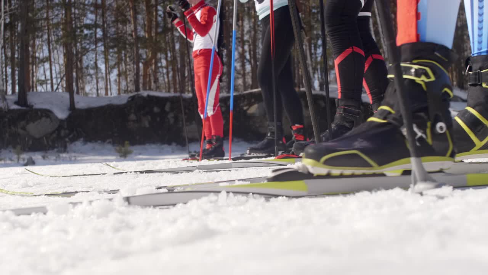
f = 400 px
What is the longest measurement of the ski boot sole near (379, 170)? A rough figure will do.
1 foot
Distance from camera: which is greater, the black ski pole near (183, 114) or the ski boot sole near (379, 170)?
the black ski pole
